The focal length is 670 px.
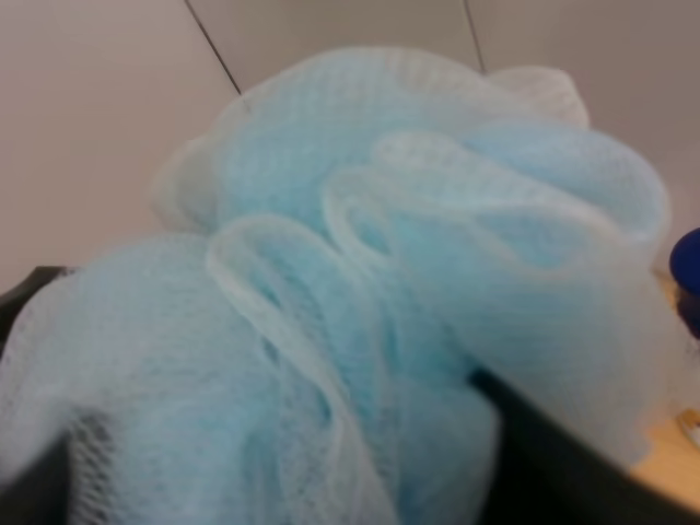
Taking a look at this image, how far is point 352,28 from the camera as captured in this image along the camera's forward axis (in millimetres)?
573

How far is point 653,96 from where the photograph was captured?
1.468 ft

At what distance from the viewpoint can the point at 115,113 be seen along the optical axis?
2.201ft

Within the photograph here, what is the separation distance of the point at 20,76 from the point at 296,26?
0.25m

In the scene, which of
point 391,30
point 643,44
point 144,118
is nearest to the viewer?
point 643,44

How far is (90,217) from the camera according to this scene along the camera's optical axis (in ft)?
2.24

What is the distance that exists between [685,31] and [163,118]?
0.50 metres

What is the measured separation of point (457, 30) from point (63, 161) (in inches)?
15.39

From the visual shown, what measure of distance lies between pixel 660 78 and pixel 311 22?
12.04 inches

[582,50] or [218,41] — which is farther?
[218,41]

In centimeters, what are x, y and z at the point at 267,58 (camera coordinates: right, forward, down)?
(-9.0, 68.1, -22.0)

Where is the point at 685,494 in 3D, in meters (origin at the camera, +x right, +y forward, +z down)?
(0.203, 0.418, 0.135)

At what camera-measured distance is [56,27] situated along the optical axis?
60.5cm

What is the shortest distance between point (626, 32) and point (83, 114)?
0.48 metres

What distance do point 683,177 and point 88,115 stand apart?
1.727 feet

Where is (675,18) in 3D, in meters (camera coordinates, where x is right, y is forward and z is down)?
(0.189, 0.401, -0.153)

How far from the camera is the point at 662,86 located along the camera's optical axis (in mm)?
438

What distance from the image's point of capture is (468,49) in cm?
50.7

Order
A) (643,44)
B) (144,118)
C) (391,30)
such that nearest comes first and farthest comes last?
1. (643,44)
2. (391,30)
3. (144,118)

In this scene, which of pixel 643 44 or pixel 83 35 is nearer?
pixel 643 44

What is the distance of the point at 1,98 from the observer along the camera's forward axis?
0.59 metres

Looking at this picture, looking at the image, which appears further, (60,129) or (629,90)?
(60,129)

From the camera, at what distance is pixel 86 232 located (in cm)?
68.4
